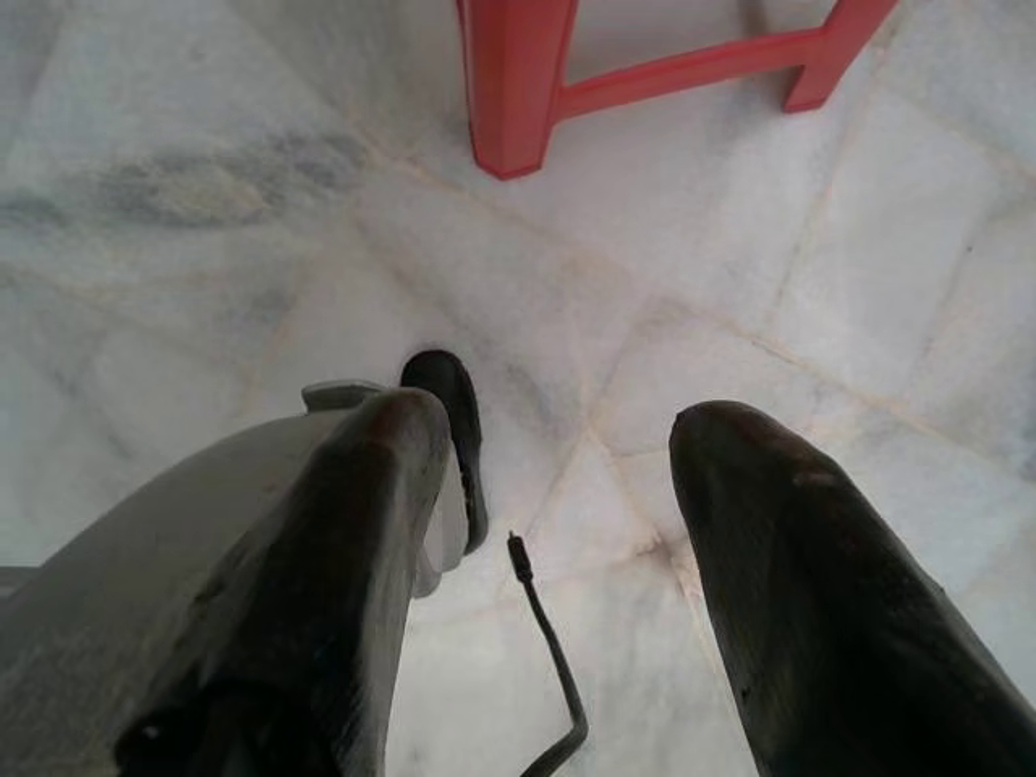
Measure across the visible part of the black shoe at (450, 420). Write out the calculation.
Physical size ≈ 17.6 cm
Edge pixels: (425, 352), (488, 520)
Apparent size = √((488 - 425)² + (520 - 352)²) = 179 px
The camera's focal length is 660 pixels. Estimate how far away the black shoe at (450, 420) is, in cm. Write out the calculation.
Depth = focal length × physical size / apparent size = 660 × 17.6 / 179 = 64.9 cm
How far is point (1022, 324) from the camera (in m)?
0.627
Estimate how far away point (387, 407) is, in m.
0.089
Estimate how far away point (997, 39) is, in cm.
61.1
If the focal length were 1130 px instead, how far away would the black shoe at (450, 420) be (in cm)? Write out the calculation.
Depth = focal length × physical size / apparent size = 1130 × 17.6 / 179 = 111.1 cm
